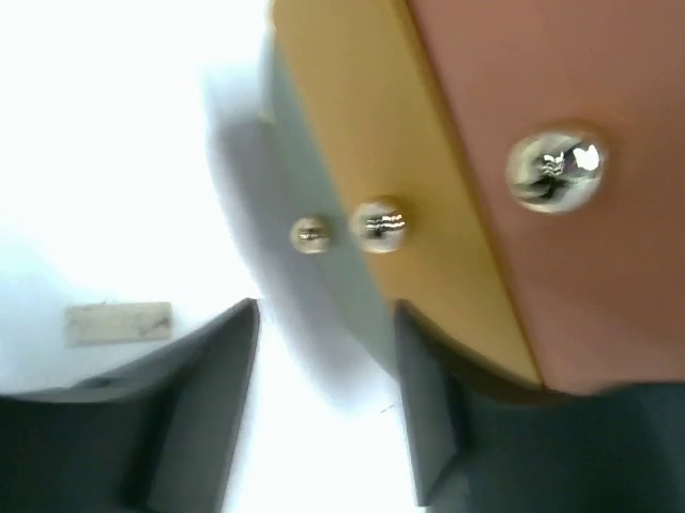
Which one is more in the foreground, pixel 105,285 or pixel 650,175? Pixel 650,175
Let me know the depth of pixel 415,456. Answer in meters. 0.107 m
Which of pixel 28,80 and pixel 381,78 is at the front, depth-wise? Pixel 381,78
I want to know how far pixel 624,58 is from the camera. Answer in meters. 0.084 m
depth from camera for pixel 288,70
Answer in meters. 0.188 m
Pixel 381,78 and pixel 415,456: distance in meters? 0.118 m
